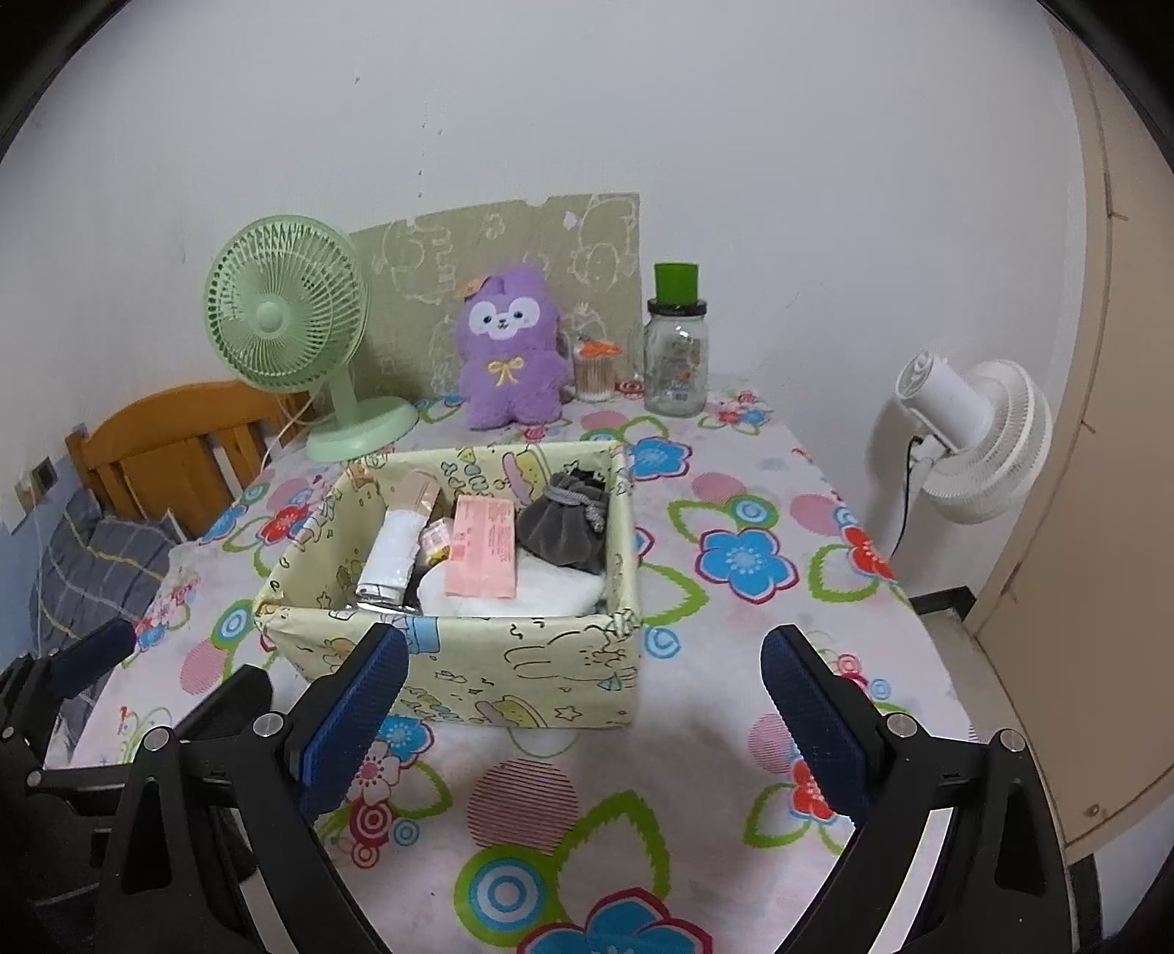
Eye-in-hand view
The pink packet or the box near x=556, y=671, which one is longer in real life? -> The box.
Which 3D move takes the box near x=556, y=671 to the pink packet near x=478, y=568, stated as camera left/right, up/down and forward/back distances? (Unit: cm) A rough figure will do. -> 5 centimetres to the left, 4 centimetres up, 6 centimetres forward.
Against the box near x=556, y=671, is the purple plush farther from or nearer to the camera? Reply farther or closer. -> Farther.
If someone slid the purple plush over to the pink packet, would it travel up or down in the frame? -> Down.
